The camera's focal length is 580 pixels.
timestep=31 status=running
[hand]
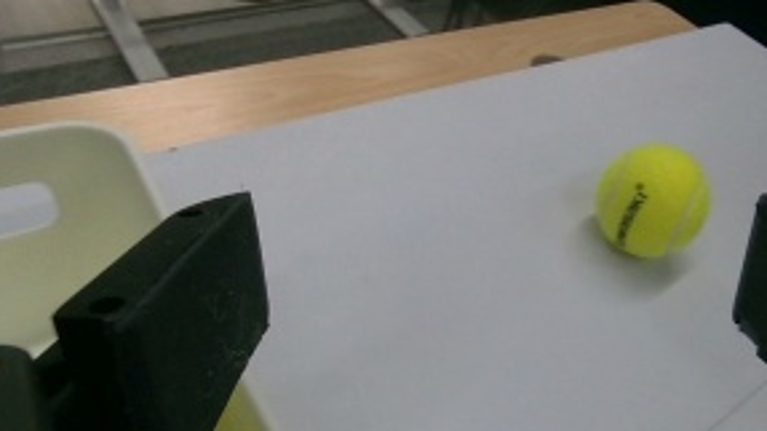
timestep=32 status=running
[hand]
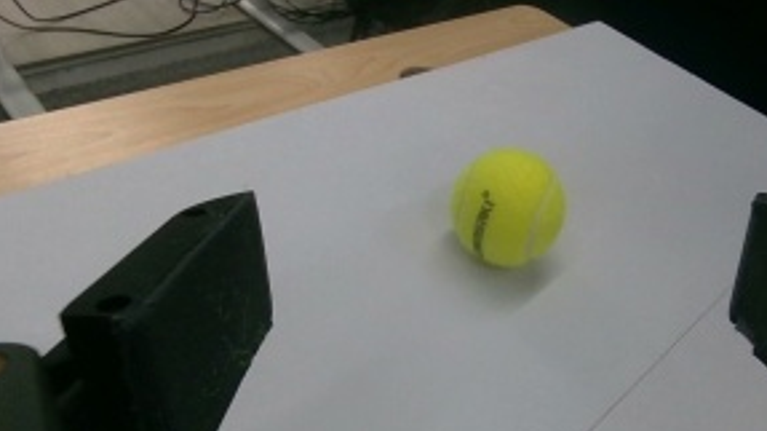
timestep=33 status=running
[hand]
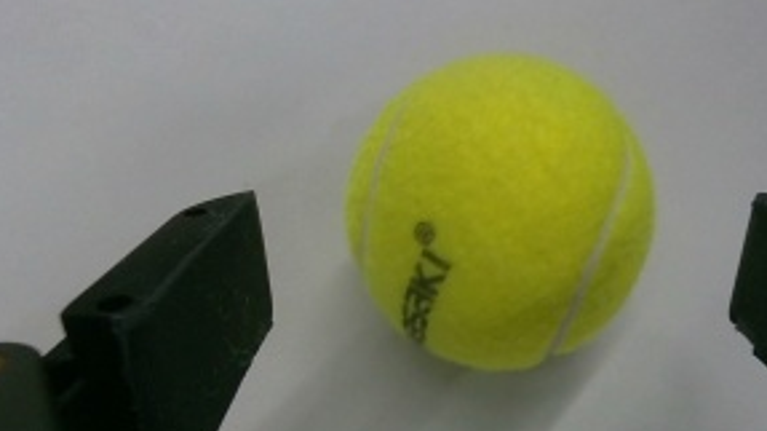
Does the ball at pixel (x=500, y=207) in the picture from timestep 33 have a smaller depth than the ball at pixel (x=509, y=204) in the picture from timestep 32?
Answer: yes
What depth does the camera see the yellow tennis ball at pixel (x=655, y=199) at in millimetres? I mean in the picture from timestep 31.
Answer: 321
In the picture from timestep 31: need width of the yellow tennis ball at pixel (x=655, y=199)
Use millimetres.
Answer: 62
